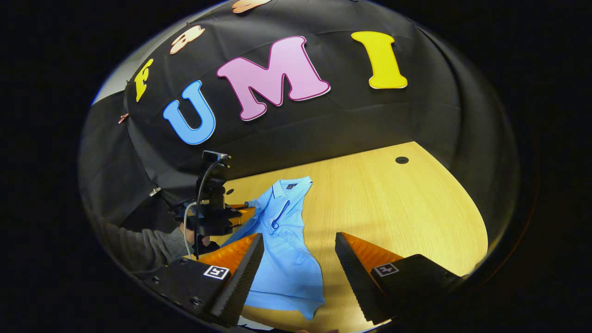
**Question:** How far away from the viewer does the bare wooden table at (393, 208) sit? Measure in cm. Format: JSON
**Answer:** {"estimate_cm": 30.8}

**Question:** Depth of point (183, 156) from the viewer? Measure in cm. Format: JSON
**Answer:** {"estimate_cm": 67.2}

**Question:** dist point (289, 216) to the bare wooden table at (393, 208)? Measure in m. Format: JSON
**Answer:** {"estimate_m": 0.298}

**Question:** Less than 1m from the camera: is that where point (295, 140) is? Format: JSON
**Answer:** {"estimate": true}

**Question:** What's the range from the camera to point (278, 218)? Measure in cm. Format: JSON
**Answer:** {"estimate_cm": 44.7}

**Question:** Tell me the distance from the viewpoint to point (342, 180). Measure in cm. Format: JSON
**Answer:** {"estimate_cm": 49.6}

